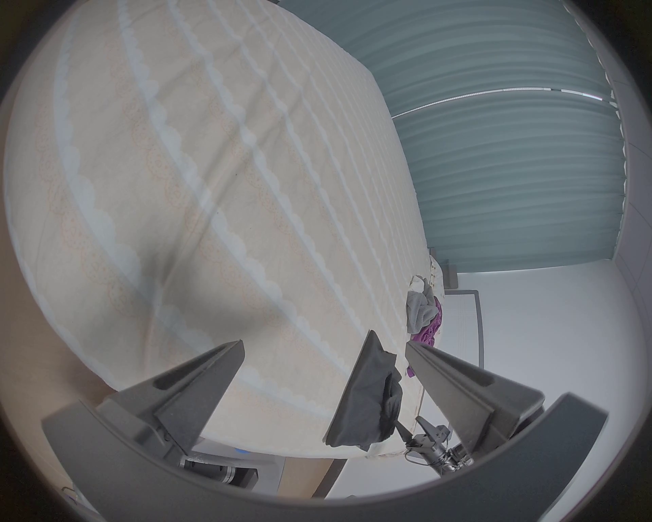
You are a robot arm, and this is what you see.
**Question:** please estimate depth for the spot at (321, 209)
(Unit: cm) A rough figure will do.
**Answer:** Somewhere near 24 centimeters.

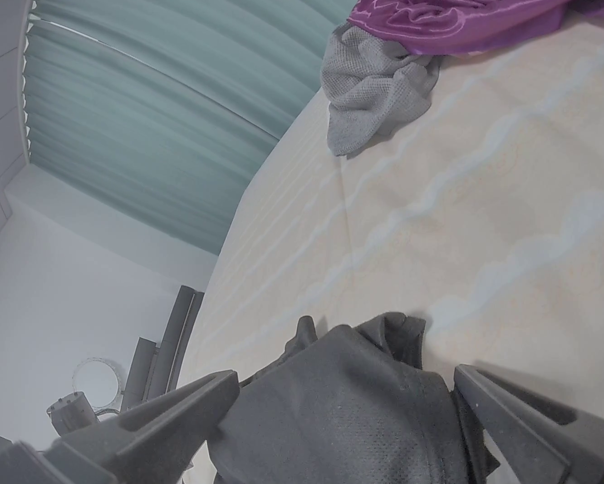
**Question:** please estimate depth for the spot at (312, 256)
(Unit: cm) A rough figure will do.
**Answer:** Somewhere near 26 centimeters.

